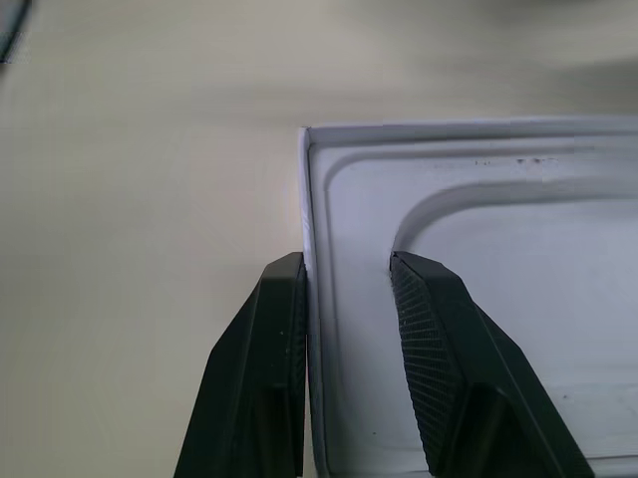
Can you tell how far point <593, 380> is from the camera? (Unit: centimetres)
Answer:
9.7cm
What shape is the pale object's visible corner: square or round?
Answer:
Square
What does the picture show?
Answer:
A dark two-fingered gripper is positioned at the edge of a pale, tray-like object on a light surface.
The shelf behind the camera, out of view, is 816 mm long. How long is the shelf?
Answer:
The shelf is 816 mm long.
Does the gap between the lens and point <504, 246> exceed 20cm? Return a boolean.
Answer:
false
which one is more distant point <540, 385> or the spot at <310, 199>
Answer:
the spot at <310, 199>
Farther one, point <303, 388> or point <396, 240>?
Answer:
point <396, 240>
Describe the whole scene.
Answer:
Two dark gripper fingers reach up from the bottom of the view, on either side of the left edge of a pale object with a raised rim. The object rests on a plain, light beige surface. A small dark item is partly visible in the top left corner, and there are soft shadows at the top right.
